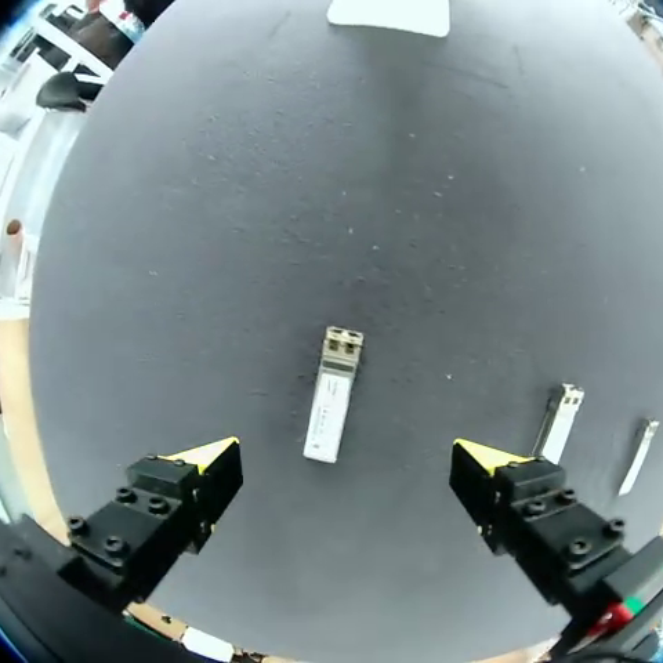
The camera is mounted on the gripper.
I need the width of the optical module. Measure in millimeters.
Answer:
~14mm
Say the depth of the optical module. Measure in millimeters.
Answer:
~114mm
